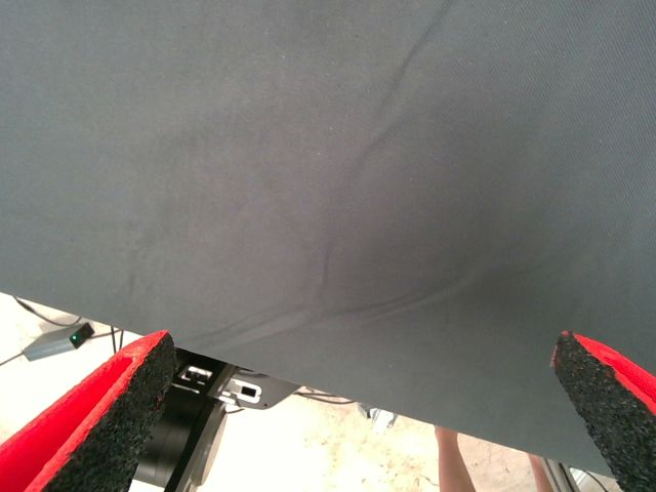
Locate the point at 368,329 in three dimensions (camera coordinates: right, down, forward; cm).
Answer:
(2.3, 4.8, 24.8)

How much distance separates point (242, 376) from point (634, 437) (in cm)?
103.9

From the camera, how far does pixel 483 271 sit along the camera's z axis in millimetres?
227

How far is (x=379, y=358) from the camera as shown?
25.6cm

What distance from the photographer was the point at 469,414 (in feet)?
0.873

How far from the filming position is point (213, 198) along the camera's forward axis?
0.224 m

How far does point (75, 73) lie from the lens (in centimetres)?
20.4

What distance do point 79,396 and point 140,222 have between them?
0.591 ft

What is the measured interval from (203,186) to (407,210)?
11.4cm

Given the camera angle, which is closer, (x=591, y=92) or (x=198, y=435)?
(x=591, y=92)

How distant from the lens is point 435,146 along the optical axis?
0.666ft

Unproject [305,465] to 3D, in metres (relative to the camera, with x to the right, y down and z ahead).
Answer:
(-0.110, 0.925, 1.710)

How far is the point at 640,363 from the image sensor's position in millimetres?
241

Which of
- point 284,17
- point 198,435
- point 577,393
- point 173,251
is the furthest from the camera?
point 198,435

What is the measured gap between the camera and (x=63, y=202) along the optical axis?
23.2 centimetres

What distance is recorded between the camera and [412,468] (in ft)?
5.449

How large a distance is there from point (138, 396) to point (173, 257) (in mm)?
172

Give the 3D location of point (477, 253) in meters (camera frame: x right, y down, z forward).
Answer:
(0.083, 0.000, 0.224)

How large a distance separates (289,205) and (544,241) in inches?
5.63

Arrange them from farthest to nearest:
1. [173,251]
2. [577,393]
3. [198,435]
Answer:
[198,435]
[173,251]
[577,393]

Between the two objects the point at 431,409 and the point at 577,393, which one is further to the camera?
the point at 431,409

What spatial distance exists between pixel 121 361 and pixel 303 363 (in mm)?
189

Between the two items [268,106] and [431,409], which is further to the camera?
[431,409]
